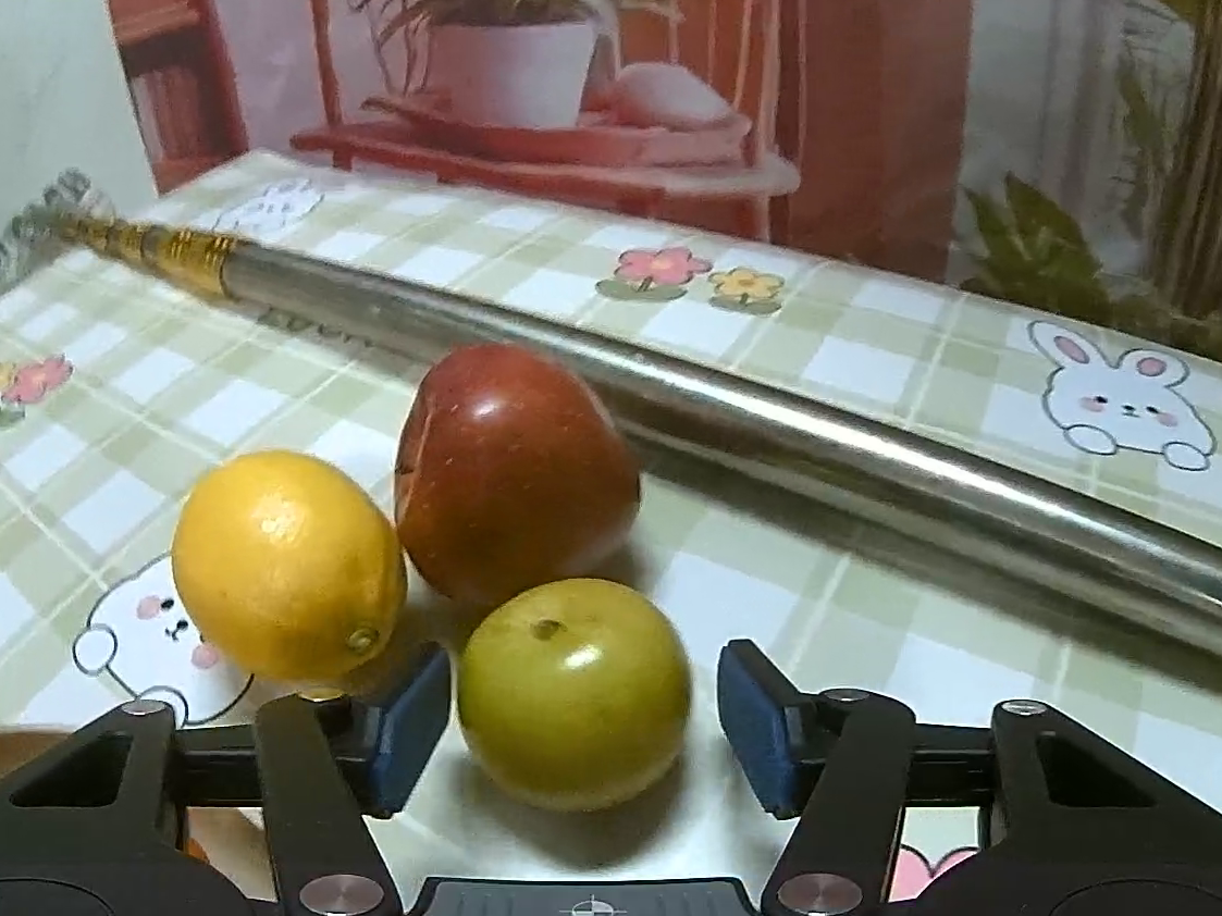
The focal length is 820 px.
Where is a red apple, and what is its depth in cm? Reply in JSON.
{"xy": [514, 465], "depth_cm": 17.7}
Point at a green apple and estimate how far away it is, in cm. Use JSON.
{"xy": [575, 681], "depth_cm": 14.2}
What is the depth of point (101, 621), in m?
0.214
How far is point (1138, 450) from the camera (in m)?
0.234
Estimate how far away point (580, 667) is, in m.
0.143
